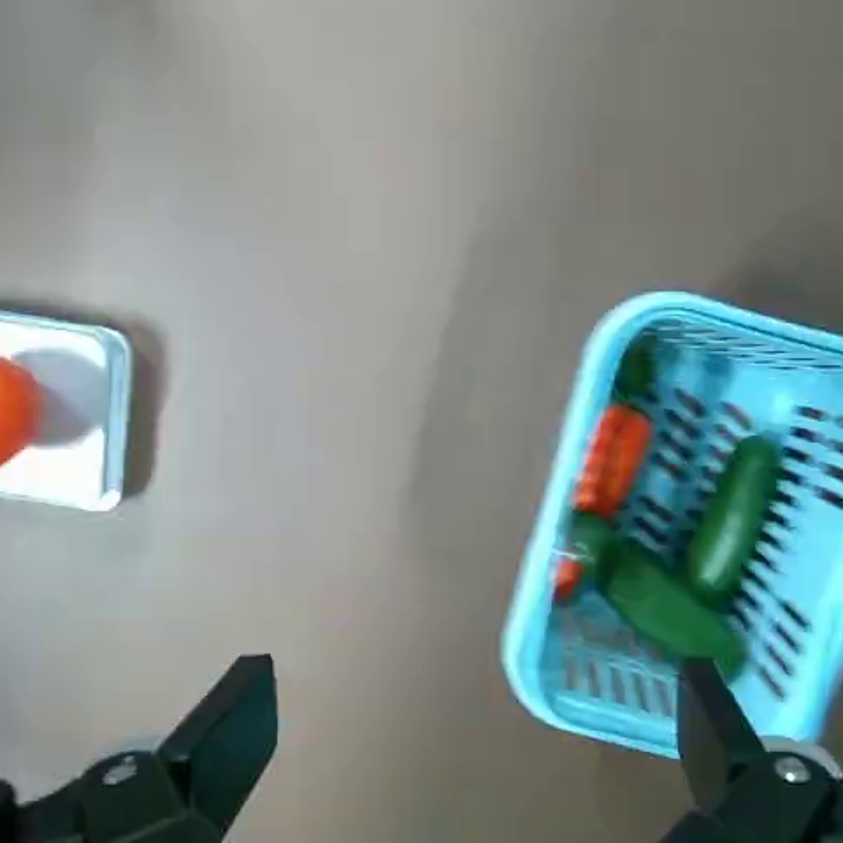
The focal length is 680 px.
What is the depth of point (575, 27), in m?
0.508
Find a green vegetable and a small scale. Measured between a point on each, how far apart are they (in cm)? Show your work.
Green vegetable: at (720, 548), depth ≈ 51.5 cm
Small scale: at (81, 364), depth ≈ 51.7 cm
Difference in the image plane ≈ 50.8 cm
Depth difference = 51.7 − 51.5 = 0.2 cm
Distance = √(difference in the image plane² + depth difference²) = √(50.8² + 0.2²) = 50.8 cm
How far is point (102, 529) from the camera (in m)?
0.569
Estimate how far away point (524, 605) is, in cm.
41.5
